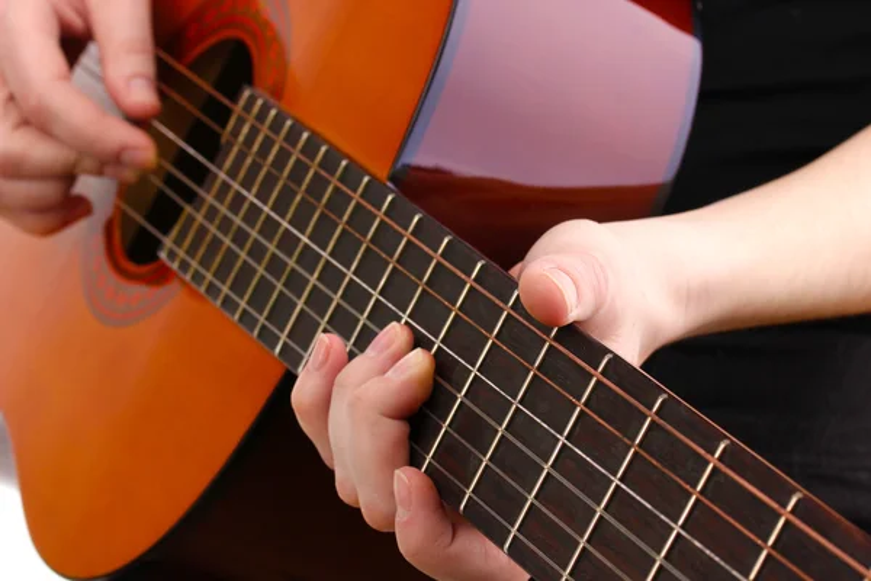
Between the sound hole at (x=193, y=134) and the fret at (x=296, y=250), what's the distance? 9.2 cm
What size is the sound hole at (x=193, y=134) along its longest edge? 8.5 cm
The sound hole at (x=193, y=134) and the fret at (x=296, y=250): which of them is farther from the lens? the sound hole
